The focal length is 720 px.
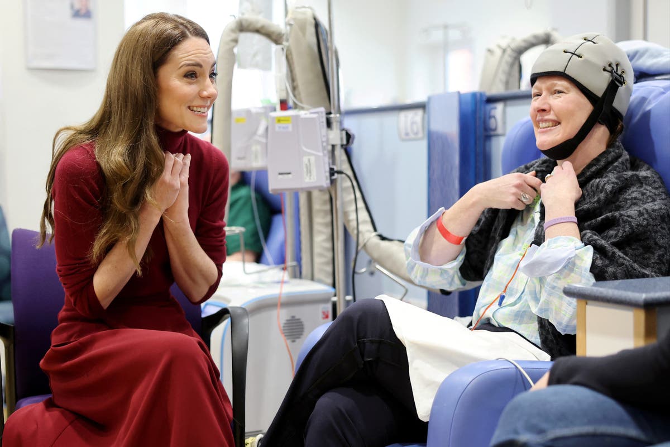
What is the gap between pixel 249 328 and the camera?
246 cm

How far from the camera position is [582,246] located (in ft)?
4.61

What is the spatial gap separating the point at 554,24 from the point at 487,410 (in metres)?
3.52

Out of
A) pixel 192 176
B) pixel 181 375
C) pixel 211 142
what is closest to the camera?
pixel 181 375

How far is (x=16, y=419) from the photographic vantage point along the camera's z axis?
1.55m

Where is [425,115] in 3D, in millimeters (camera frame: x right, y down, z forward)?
(362, -429, 2889)

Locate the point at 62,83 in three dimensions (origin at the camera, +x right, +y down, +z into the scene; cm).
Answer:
(-106, -54, 281)

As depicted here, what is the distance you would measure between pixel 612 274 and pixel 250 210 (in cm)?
220

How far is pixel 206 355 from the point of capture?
1.61 metres

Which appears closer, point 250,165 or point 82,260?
point 82,260

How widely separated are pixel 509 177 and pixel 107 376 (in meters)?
0.98

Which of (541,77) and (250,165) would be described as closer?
(541,77)

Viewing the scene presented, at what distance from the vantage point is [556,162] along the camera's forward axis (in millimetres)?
1684

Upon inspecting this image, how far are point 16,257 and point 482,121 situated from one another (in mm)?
1549

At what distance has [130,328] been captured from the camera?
5.17 feet

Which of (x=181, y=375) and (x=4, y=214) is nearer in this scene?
(x=181, y=375)

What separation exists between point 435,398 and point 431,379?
0.31 feet

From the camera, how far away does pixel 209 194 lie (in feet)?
5.90

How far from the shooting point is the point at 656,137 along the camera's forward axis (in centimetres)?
164

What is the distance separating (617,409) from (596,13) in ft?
11.0

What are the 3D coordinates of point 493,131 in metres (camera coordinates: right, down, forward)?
(0.56, -0.33, 2.55)

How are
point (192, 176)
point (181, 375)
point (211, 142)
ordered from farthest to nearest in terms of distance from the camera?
point (211, 142), point (192, 176), point (181, 375)

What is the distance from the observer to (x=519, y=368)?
1277 millimetres
